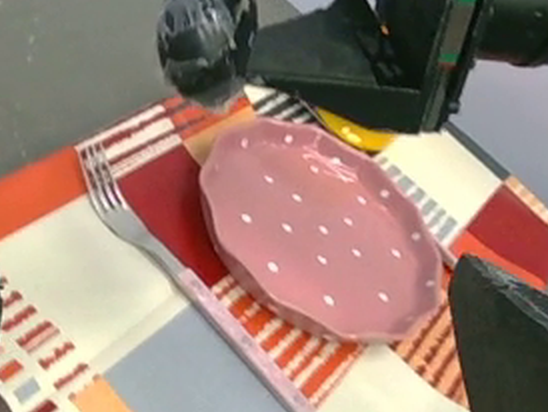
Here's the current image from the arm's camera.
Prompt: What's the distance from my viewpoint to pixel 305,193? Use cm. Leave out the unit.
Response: 59.4

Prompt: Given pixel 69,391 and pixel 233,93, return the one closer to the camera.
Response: pixel 233,93

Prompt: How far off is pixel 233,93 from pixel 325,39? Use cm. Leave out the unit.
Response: 7.4

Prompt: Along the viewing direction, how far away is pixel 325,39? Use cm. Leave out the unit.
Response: 30.1

